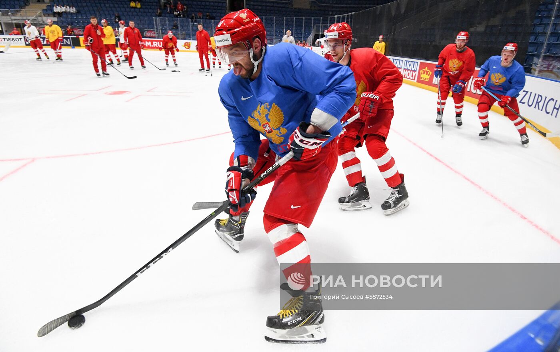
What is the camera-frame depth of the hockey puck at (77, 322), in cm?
147.3
